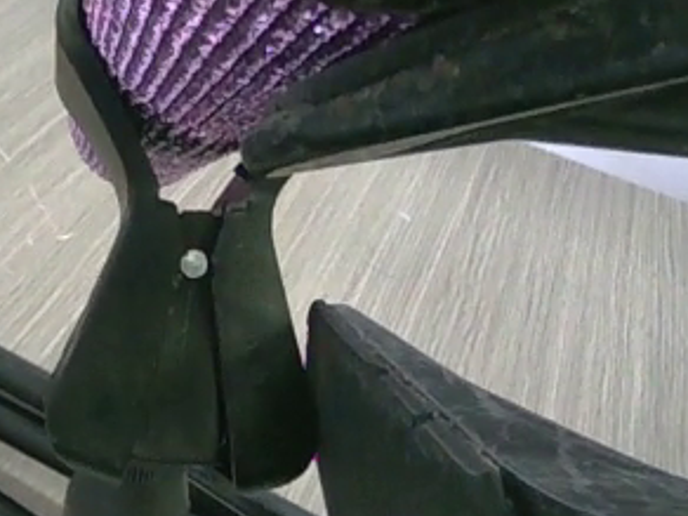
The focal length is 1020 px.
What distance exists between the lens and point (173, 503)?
16.0 cm

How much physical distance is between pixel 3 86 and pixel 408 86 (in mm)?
541

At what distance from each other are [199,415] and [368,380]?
3.1 centimetres

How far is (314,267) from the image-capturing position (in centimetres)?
52.2

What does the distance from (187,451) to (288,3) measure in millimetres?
80

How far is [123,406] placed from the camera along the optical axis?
0.138 meters

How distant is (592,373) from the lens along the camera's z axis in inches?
20.60

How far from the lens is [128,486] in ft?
0.502

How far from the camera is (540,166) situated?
2.231 feet

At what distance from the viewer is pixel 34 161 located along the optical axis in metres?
0.521

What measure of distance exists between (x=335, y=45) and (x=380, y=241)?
480 millimetres

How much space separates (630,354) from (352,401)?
445 mm

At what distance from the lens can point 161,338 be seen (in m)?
0.137

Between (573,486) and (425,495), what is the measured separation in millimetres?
19

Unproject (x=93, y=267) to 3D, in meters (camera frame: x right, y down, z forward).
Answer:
(-0.118, 0.005, 0.469)

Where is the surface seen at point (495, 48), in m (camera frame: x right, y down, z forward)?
(0.010, -0.015, 0.074)

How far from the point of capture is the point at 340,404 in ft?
0.430

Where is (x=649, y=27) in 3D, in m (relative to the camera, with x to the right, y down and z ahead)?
(0.019, -0.015, 0.072)
